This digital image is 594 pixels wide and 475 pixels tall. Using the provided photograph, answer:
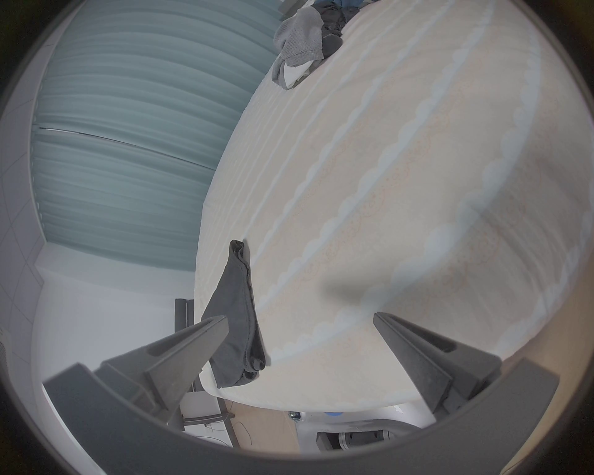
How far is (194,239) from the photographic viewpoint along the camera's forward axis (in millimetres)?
1844

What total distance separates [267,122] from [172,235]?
77.07 inches

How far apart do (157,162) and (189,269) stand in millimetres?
1625

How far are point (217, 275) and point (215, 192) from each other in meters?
0.59

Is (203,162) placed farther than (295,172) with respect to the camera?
Yes

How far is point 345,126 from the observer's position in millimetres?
155

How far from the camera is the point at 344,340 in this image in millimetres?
112

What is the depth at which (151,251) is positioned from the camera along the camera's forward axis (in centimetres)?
165.3

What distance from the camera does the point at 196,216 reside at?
1.65 m

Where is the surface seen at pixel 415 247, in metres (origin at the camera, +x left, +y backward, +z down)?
(-0.076, -0.088, 0.006)

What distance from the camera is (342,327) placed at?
117 millimetres

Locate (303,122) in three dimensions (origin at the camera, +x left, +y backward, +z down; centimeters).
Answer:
(-1.1, -22.6, -18.8)

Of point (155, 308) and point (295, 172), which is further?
point (155, 308)

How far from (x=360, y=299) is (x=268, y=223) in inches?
6.94

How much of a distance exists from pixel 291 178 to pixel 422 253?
186 mm

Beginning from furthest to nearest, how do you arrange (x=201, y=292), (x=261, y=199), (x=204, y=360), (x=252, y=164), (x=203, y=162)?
1. (x=203, y=162)
2. (x=201, y=292)
3. (x=252, y=164)
4. (x=261, y=199)
5. (x=204, y=360)

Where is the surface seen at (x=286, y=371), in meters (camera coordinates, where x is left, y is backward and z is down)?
(0.012, -0.151, 0.153)

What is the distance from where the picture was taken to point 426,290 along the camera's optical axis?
0.08 m

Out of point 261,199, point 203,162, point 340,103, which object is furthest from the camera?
point 203,162

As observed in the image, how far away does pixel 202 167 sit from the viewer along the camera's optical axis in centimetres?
132.4

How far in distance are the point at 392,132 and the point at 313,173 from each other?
9.7 centimetres

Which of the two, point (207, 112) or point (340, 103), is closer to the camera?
point (340, 103)

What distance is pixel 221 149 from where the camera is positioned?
1282mm
